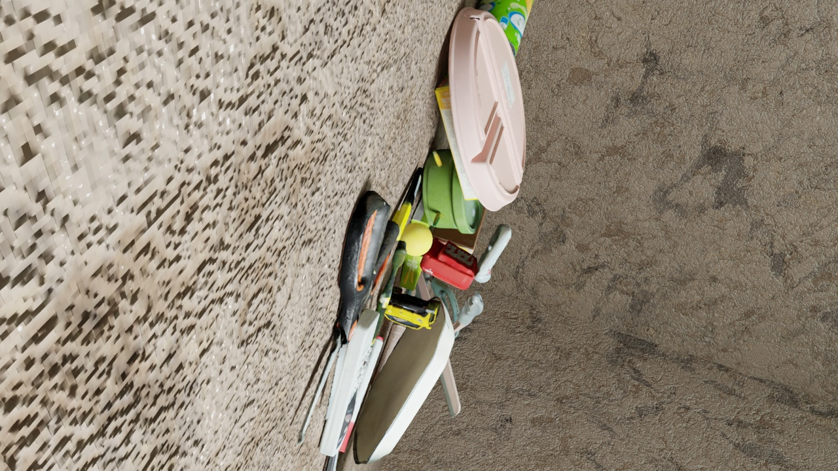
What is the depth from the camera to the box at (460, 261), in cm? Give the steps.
Edges: (420, 263), (507, 244)
Real size across the view ≈ 12.6 cm
Size in pixels = √((507 − 420)² + (263 − 244)²) = 89 px
Focal length ≈ 600 px
Distance from the camera = focal length × real size ÷ size in pixels = 600 × 12.6 ÷ 89 = 84.9 cm
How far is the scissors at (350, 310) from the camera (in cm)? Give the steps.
Edges: (369, 191), (302, 442)
Real size across the view ≈ 21.5 cm
Size in pixels = √((369 − 302)² + (442 − 191)²) = 260 px
Distance from the camera = focal length × real size ÷ size in pixels = 600 × 21.5 ÷ 260 = 49.6 cm
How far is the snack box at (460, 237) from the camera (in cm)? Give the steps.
Edges: (432, 229), (475, 248)
Real size across the view ≈ 7.9 cm
Size in pixels = √((475 − 432)² + (248 − 229)²) = 47 px
Distance from the camera = focal length × real size ÷ size in pixels = 600 × 7.9 ÷ 47 = 100.9 cm
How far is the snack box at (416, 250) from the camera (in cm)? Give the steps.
Edges: (423, 221), (401, 287)
Real size across the view ≈ 10.3 cm
Size in pixels = √((423 − 401)² + (287 − 221)²) = 70 px
Distance from the camera = focal length × real size ÷ size in pixels = 600 × 10.3 ÷ 70 = 88.3 cm
